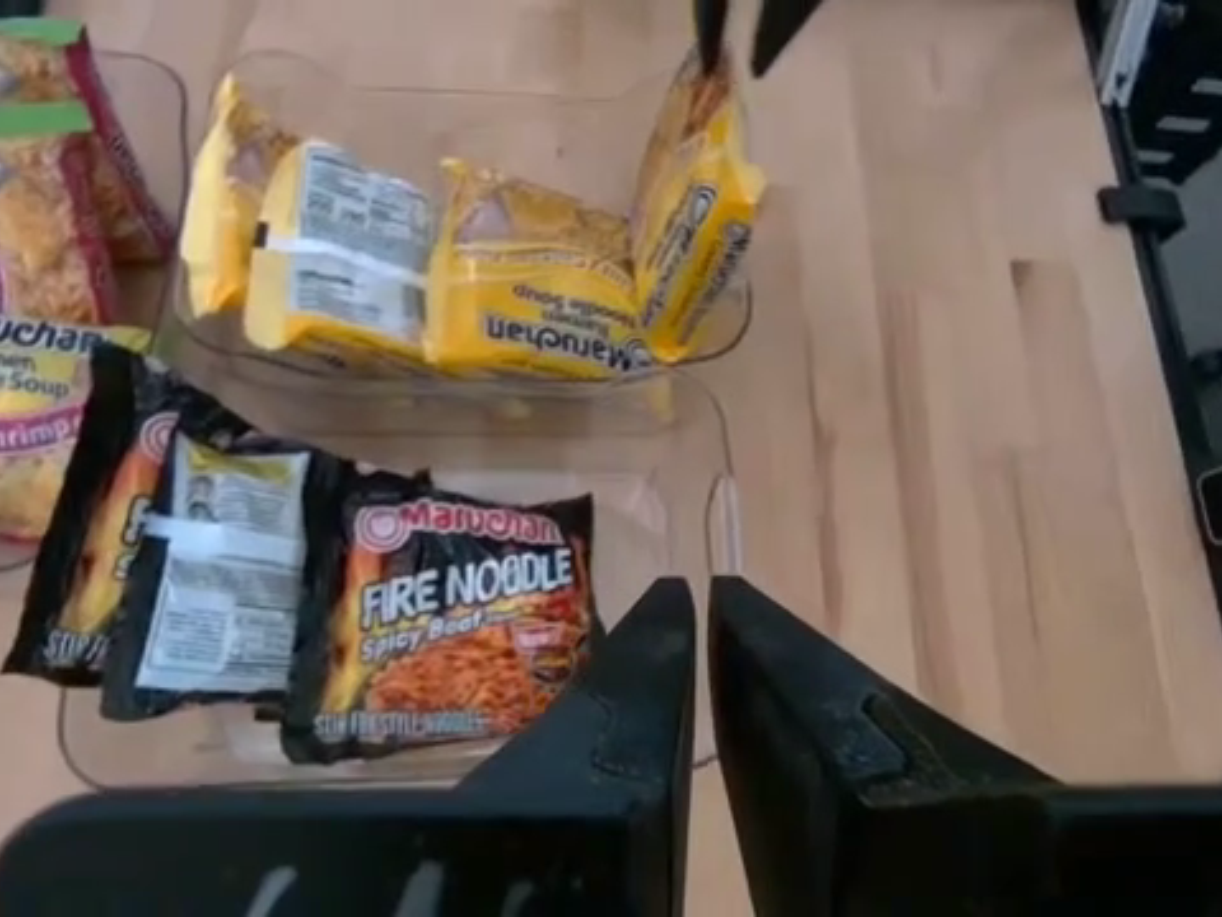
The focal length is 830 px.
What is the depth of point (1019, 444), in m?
0.489
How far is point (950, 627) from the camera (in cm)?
44.5
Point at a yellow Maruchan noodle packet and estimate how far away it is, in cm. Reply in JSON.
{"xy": [703, 182], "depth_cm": 35.6}
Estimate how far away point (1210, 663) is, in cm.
45.5
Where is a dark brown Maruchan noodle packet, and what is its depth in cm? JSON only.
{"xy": [449, 615], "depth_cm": 35.6}
